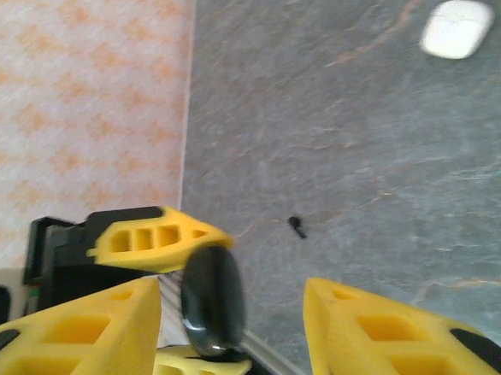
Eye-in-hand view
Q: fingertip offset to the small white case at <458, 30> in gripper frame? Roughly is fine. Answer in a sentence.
Travel 7 inches to the right, 2 inches up and 9 inches forward.
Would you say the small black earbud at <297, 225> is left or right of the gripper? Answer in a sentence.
I'm going with right.
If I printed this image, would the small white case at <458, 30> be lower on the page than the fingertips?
No.
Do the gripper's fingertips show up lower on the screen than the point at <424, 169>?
Yes.
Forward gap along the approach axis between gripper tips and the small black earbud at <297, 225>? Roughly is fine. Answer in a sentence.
The small black earbud at <297, 225> is 11 inches ahead.
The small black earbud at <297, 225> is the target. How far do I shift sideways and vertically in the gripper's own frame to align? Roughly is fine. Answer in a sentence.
To line the gripper up with the small black earbud at <297, 225> in its own frame, it should move 3 inches to the right and 7 inches down.
